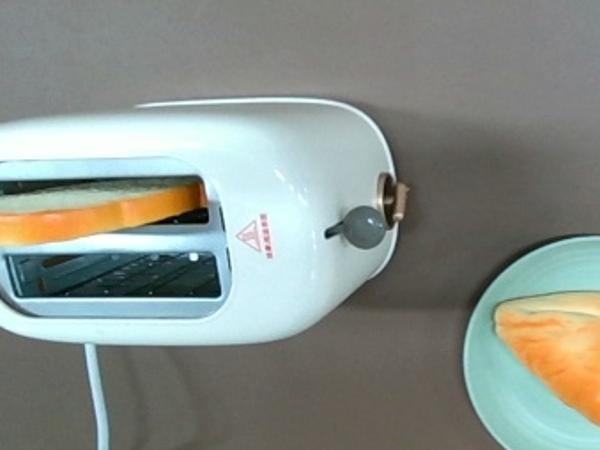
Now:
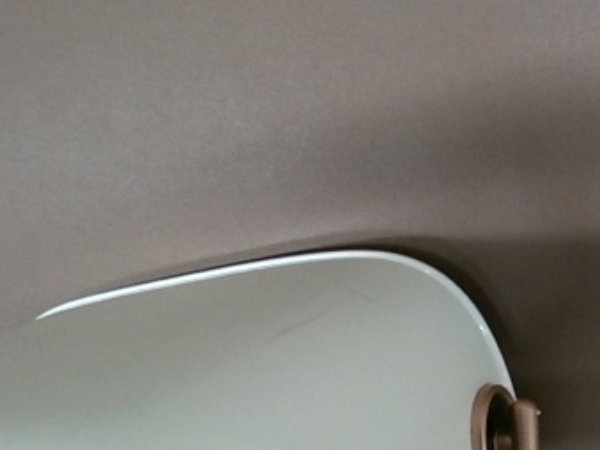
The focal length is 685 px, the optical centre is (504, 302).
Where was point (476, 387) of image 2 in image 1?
[380, 171]
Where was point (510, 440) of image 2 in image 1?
[392, 199]
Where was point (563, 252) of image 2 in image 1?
[430, 122]
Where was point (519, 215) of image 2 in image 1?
[411, 99]
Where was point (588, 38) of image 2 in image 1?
[457, 20]
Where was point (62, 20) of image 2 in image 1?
out of view
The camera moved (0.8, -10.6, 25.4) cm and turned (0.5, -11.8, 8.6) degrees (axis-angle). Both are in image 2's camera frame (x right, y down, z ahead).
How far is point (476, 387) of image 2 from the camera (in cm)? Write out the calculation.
Match in image 1: (380, 171)
Lens distortion: small
Corrected for the turn = (380, 171) rotated by (-0.5, 11.8, -8.6) degrees = (505, 189)
Shift in y = 189 − 387 = -198 px
Pixels from centre = 189 − 302 = -113 px
Depth = (focal length × move down − pixels from centre × move ahead) ÷ shift = (685 × (-10.6) − (-113) × 25.4) ÷ (-198) = (-7261 − (-2870.2)) ÷ (-198) = -4390.8 ÷ (-198) = 22.2 cm
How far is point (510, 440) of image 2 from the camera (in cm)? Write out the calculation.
Match in image 1: (392, 199)
Lens distortion: small
Corrected for the turn = (392, 199) rotated by (-0.5, 11.8, -8.6) degrees = (520, 214)
Shift in y = 214 − 440 = -226 px
Pixels from centre = 214 − 302 = -88 px
Depth = (focal length × move down − pixels from centre × move ahead) ÷ shift = (685 × (-10.6) − (-88) × 25.4) ÷ (-226) = (-7261 − (-2235.2)) ÷ (-226) = -5025.8 ÷ (-226) = 22.2 cm
